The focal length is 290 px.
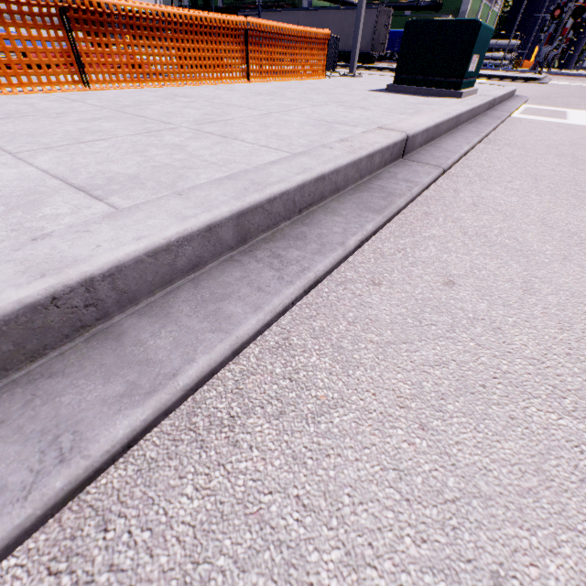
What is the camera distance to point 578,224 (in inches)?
77.2

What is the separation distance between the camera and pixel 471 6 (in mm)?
42375

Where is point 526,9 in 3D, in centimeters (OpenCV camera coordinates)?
(5209, -6335, 6550)

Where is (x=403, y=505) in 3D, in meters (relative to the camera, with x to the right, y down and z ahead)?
(0.26, 0.50, 0.69)

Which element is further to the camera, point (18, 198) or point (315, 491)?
point (18, 198)

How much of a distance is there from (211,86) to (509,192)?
5313mm

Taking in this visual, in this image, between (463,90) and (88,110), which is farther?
(463,90)

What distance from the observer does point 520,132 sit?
454 centimetres

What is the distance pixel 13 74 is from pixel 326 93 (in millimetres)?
4408

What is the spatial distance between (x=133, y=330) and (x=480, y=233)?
1933 mm

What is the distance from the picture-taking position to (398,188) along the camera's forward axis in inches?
85.0

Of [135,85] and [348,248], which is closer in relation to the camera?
[348,248]

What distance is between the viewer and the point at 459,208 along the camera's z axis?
6.88 ft

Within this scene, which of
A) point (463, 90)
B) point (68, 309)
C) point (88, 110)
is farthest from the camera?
point (463, 90)

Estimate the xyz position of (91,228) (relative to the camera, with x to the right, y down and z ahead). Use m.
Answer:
(-0.73, -0.23, 1.06)

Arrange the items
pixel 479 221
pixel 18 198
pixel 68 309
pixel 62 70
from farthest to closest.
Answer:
pixel 62 70 > pixel 479 221 > pixel 18 198 > pixel 68 309

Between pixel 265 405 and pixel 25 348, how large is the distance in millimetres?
701

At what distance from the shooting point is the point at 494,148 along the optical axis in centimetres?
360

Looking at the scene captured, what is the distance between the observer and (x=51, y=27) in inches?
144

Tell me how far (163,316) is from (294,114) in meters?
3.13

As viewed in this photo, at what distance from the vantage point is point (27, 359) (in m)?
0.84

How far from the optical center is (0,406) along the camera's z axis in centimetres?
76

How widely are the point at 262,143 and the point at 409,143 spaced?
58.6 inches
